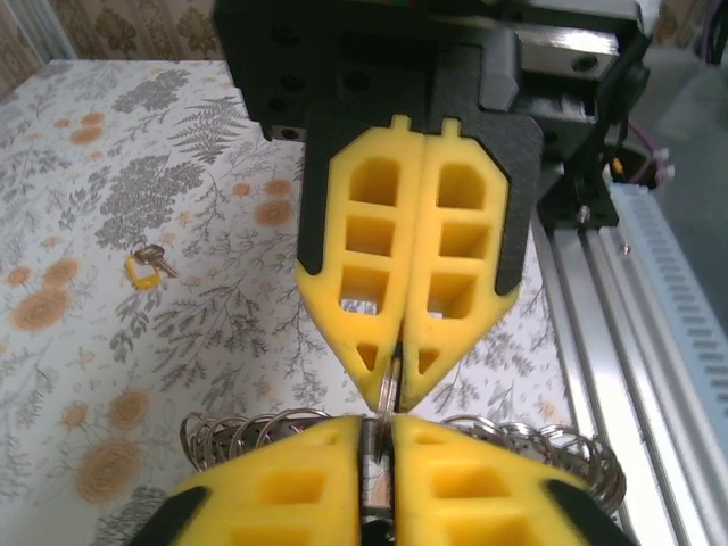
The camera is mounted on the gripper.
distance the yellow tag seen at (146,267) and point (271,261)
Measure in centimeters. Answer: Approx. 11.5 cm.
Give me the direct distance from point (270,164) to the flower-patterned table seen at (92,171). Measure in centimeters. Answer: Approx. 20.7 cm.
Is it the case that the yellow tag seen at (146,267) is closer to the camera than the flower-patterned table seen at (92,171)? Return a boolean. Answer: True
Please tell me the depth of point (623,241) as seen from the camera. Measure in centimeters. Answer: Approx. 41.0 cm.
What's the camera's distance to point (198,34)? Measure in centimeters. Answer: Approx. 71.7 cm.
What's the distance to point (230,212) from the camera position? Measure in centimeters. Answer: Approx. 45.4 cm.
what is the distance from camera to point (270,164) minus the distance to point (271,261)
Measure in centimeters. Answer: Approx. 9.7 cm.
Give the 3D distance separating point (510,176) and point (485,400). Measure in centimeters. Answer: Approx. 24.8 cm.
